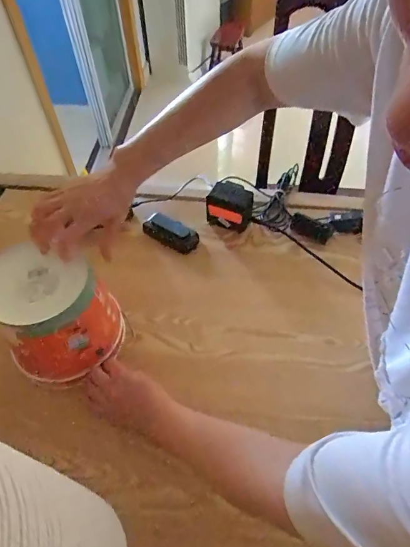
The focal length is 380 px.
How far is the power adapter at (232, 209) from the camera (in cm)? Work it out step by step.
Edges: (229, 180), (229, 230)
Actual size ~ 9.3 cm
Size in pixels = 230 - 180 = 50 px
Depth = focal length * actual size / size in pixels = 380 * 9.3 / 50 = 70.7 cm
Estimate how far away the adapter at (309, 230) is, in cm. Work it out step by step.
Edges: (290, 218), (332, 235)
Actual size ~ 8.6 cm
Size in pixels = sqrt((332 - 290)**2 + (235 - 218)**2) = 45 px
Depth = focal length * actual size / size in pixels = 380 * 8.6 / 45 = 72.6 cm
